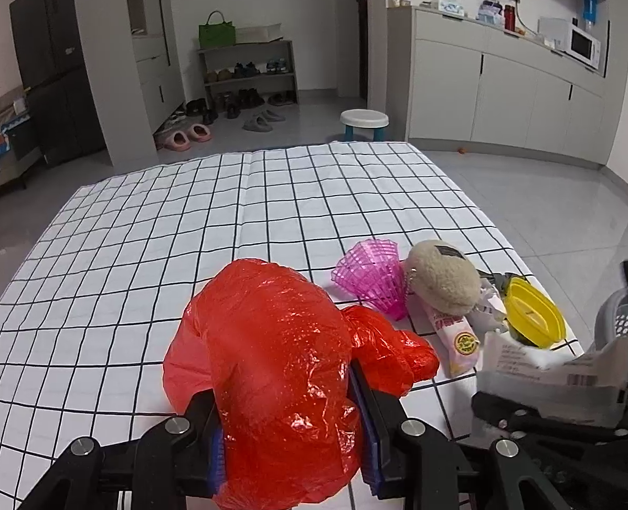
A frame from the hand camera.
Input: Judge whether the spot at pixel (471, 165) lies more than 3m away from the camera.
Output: No.
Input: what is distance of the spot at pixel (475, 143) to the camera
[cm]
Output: 168.8cm.
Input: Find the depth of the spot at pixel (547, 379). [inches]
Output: 5.6in.
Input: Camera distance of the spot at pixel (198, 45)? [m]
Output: 2.308m.
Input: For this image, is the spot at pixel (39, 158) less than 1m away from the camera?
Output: No.
